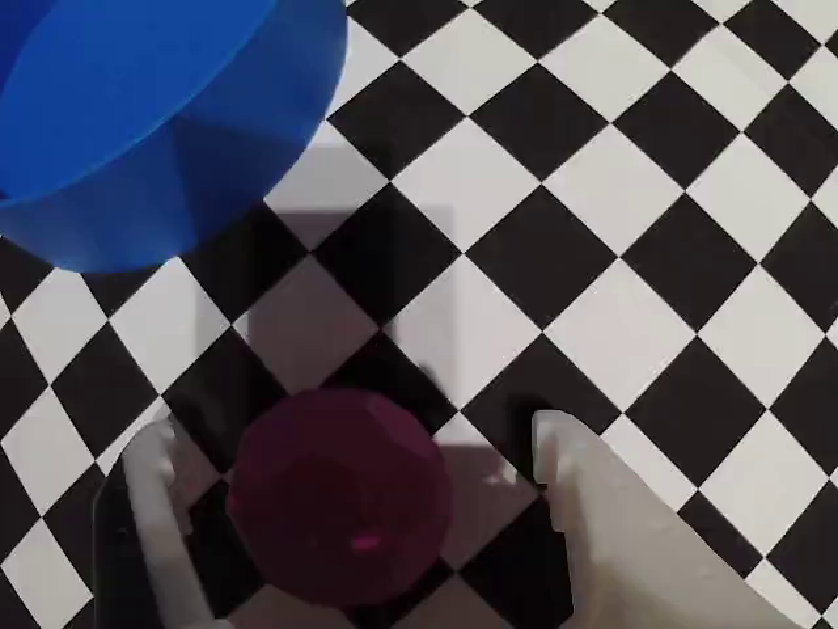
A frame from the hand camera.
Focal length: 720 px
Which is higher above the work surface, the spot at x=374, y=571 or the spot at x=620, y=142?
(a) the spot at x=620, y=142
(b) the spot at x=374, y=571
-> (b) the spot at x=374, y=571
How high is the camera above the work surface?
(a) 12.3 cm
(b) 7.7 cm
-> (a) 12.3 cm
